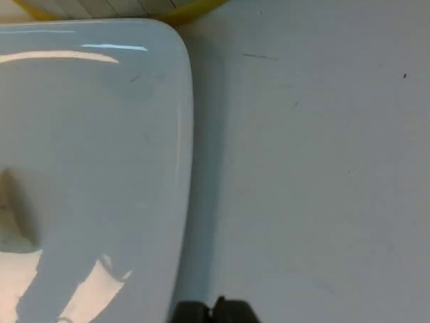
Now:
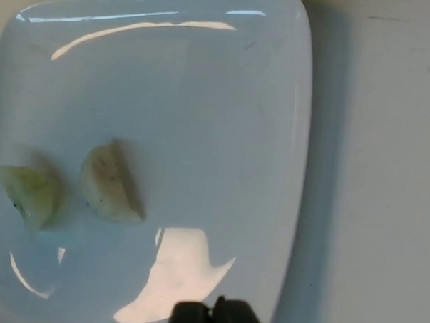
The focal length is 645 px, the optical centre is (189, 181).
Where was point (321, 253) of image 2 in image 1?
[204, 273]
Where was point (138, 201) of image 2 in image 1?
[30, 229]
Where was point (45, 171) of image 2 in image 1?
out of view
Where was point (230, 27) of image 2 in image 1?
[115, 60]
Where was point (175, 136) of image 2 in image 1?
[66, 164]
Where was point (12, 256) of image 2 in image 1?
out of view
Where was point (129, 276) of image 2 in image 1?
[21, 303]
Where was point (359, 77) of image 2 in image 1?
[236, 109]
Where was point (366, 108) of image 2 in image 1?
[243, 137]
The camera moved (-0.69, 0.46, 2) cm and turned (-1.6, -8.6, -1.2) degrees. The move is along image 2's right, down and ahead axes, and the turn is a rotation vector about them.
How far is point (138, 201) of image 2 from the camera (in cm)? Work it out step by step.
In image 1: (30, 229)
Lens distortion: small
Without the rotation = (30, 229) rotated by (1.6, 8.6, 1.2) degrees = (129, 208)
Parallax in x = 129 − 138 = -9 px, too small to triangulate
Estimated depth ≈ 39.7 cm
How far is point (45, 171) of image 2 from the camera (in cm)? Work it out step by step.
In image 1: out of view, so can't triangulate
Estimated depth ≈ 43.4 cm
